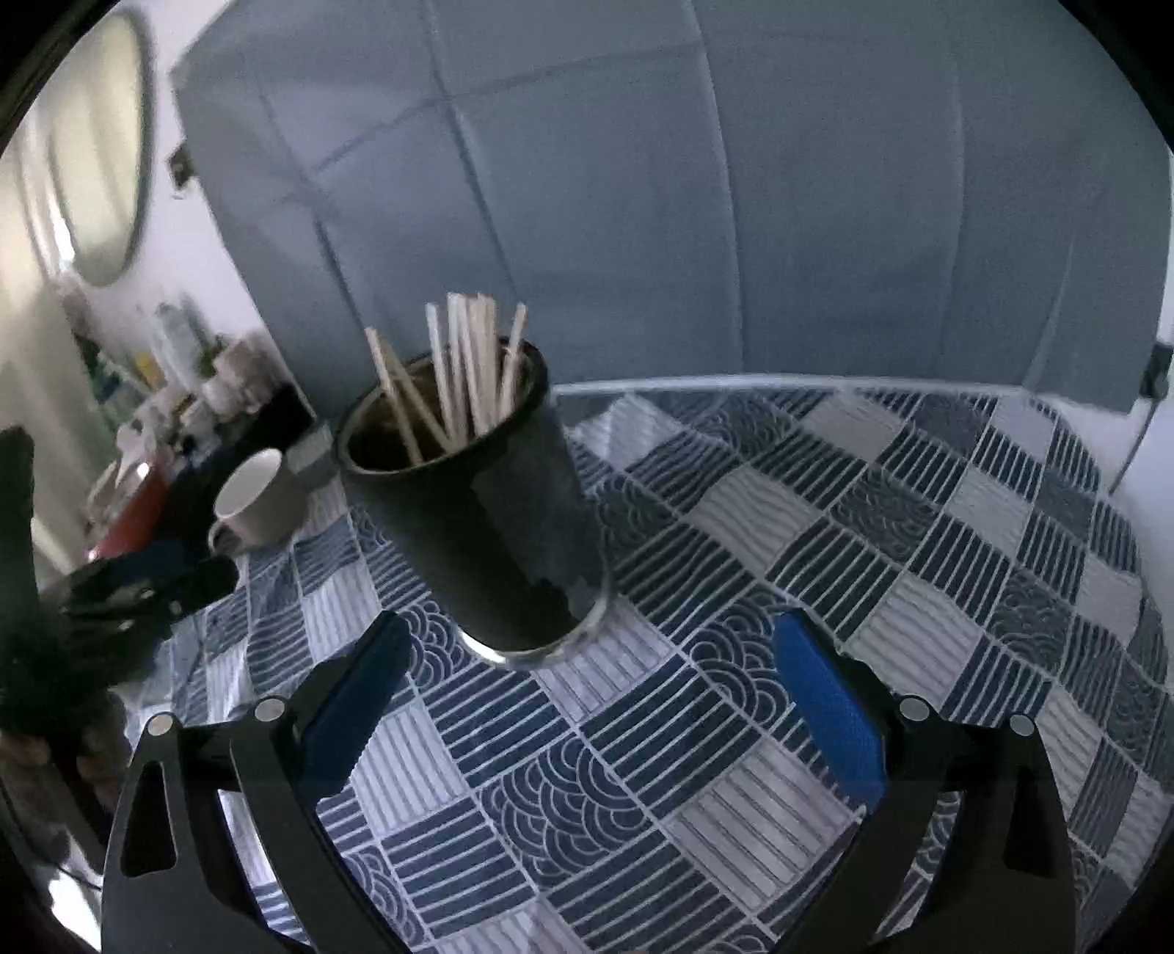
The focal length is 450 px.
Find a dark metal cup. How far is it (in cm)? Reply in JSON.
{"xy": [495, 525], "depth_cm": 19.4}
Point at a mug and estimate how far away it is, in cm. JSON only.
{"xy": [263, 501], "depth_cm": 36.7}
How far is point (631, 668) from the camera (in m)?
0.25
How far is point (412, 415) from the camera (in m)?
0.23
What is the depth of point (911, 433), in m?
0.33
